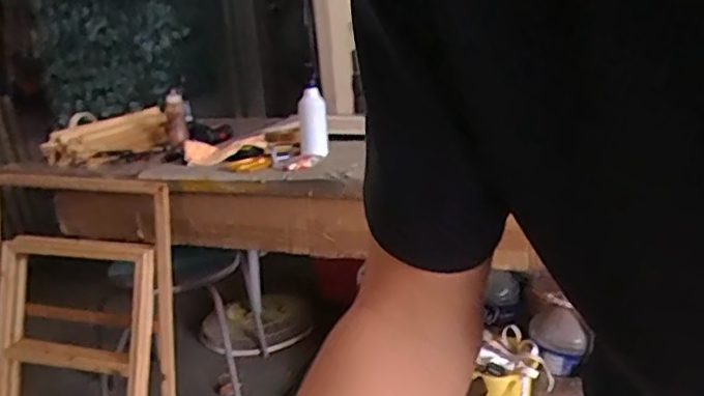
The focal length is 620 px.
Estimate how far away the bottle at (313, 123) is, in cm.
160.1
